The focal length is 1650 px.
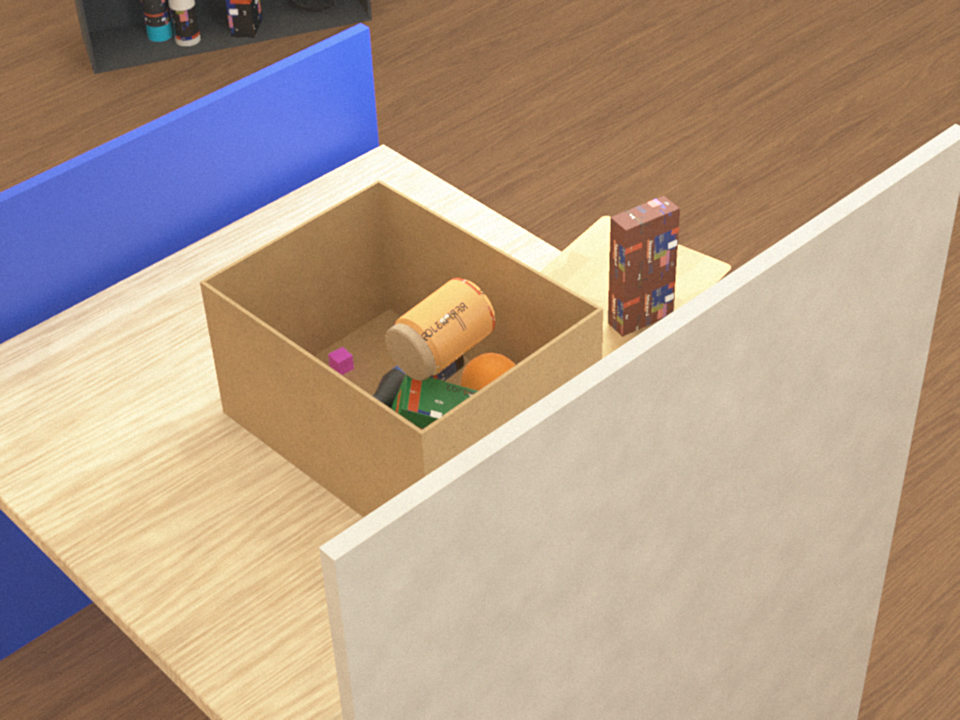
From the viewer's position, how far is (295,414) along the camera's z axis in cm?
202.5

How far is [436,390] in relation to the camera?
1997 mm

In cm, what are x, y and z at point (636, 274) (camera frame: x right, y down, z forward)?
(21.0, -11.5, 221.3)

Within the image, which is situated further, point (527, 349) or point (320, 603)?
point (527, 349)

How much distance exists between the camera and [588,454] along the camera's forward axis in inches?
60.25

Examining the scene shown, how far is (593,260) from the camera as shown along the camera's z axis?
240.4 cm

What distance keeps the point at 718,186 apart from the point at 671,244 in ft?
4.584

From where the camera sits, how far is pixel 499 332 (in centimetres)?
215.5

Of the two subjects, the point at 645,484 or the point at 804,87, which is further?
the point at 804,87

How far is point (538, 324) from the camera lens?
2081 millimetres

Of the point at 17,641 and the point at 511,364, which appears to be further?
the point at 17,641

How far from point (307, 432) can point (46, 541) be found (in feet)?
1.131

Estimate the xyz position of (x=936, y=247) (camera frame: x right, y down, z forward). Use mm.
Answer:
(512, -126, 1848)

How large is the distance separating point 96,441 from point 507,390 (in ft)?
1.931

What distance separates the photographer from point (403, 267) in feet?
7.378

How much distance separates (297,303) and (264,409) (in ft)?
0.564

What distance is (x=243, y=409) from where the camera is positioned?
2.130 meters
